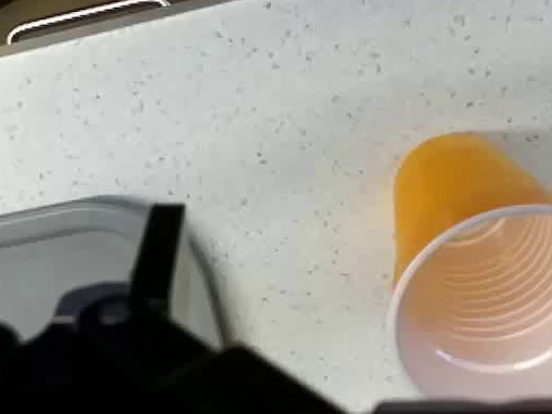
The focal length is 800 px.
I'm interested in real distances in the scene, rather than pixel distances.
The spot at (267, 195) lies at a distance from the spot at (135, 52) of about 3.7 inches.
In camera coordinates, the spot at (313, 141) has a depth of 15.0 inches.
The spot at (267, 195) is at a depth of 15.4 inches.
